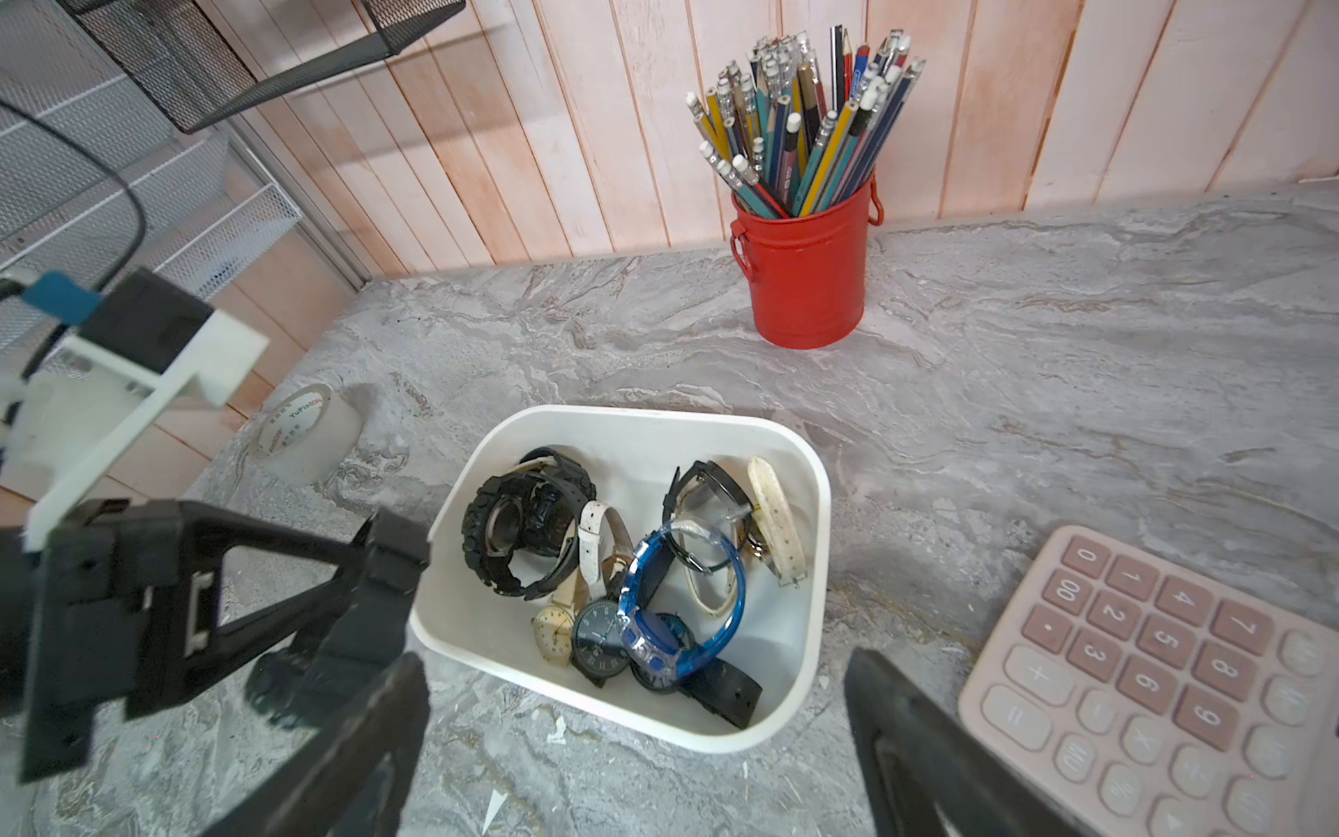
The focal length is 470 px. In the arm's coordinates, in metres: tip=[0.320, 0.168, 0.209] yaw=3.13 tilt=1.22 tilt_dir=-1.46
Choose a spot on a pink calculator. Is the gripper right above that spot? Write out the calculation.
Pink calculator: pixel (1160, 667)
Where the gripper would land: (771, 793)
Offset right in the picture ≈ 0.176 m
Offset up in the picture ≈ 0.036 m
Picture right, in the arm's axes = (cos(yaw), sin(yaw)) = (cos(3.13), sin(3.13)) = (-1.000, 0.012)
Picture up, in the arm's axes = (-sin(yaw), cos(yaw)) = (-0.012, -1.000)
Move = offset right × picture right + offset up × picture up = 0.176 × (-1.000, 0.012) + 0.036 × (-0.012, -1.000) = (-0.176, -0.034) m
Goal = tip + move = (0.320, 0.168) + (-0.176, -0.034) = (0.144, 0.134) m
Distance to move = √((-0.176)² + (-0.034)²) = 0.179 m
Lined up (within 0.02 m)? 0.179 ≥ 0.02, so no
